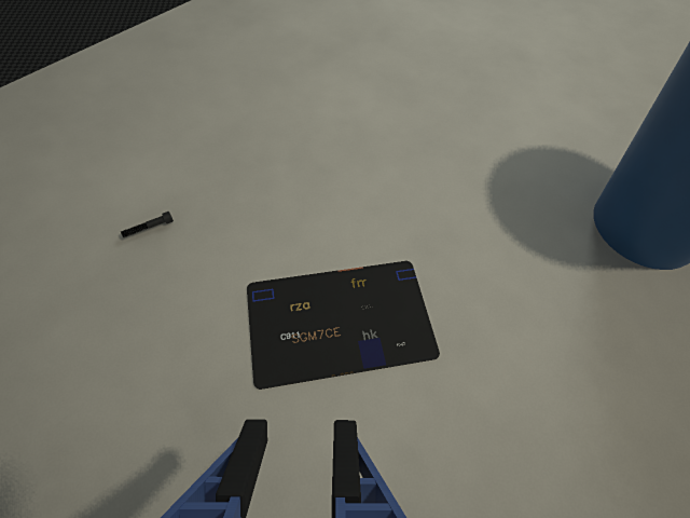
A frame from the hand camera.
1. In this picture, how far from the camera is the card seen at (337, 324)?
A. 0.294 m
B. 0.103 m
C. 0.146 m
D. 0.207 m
D. 0.207 m
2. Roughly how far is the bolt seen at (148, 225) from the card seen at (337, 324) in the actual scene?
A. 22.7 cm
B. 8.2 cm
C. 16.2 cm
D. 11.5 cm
D. 11.5 cm
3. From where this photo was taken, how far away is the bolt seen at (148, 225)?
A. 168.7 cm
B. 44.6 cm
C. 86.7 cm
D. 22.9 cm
D. 22.9 cm
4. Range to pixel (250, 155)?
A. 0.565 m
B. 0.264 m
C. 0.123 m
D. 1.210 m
B. 0.264 m
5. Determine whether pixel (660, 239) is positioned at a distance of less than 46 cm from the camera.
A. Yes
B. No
A. Yes
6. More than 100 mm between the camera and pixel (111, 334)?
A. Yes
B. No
A. Yes
